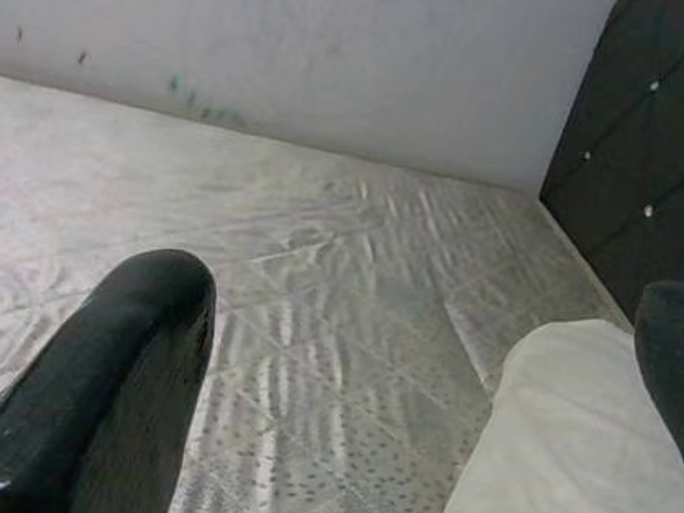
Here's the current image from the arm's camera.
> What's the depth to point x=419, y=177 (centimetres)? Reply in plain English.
The range from the camera to point x=419, y=177 is 136.1 cm.
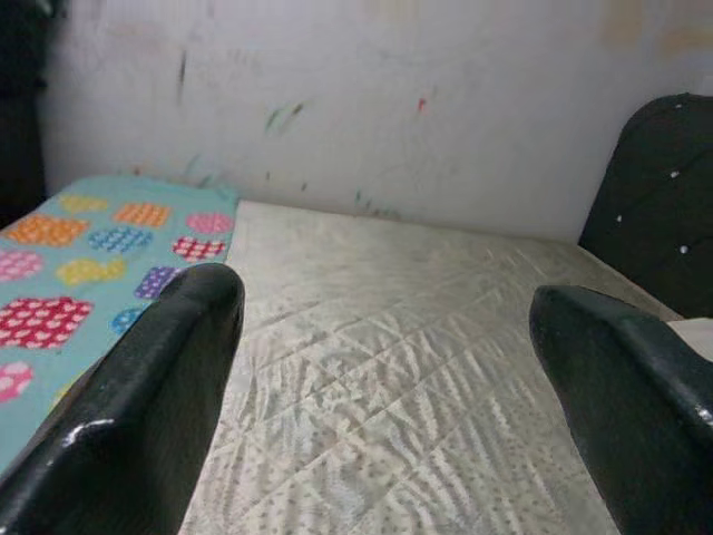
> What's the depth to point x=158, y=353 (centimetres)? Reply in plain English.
The range from the camera to point x=158, y=353 is 6.6 cm.
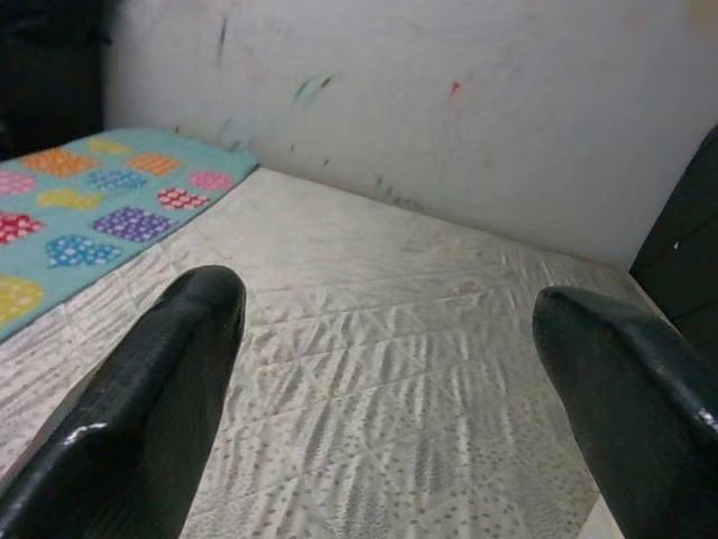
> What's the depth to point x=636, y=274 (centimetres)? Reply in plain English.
The range from the camera to point x=636, y=274 is 131.1 cm.
